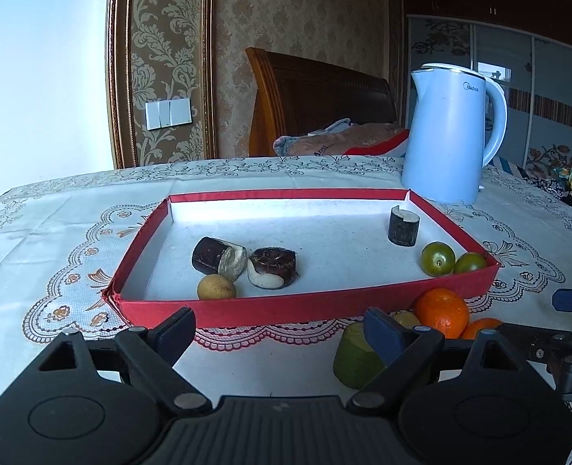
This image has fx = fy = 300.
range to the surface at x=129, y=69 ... 73.0 cm
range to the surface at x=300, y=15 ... 134.5 cm
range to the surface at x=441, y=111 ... 41.9 cm
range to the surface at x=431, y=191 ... 46.5 cm
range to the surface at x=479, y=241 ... 33.5 cm
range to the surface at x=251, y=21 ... 110.8 cm
